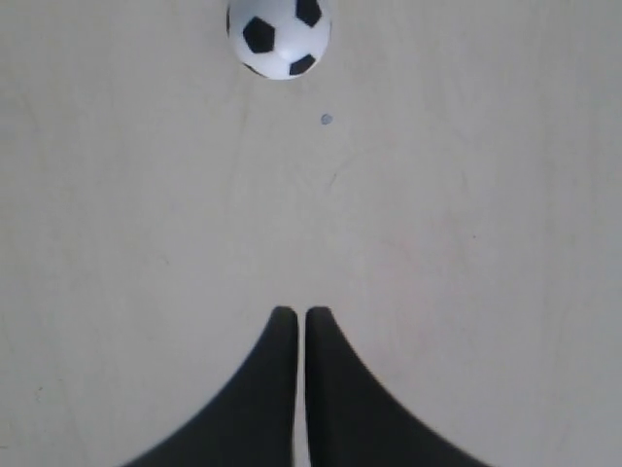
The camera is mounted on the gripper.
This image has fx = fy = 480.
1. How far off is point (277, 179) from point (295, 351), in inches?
4 inches
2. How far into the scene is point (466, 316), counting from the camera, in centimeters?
23 centimeters
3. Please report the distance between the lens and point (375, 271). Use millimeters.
211 millimeters
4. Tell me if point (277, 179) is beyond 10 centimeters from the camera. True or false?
True
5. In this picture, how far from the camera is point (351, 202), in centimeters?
20 centimeters
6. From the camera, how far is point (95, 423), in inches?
7 inches
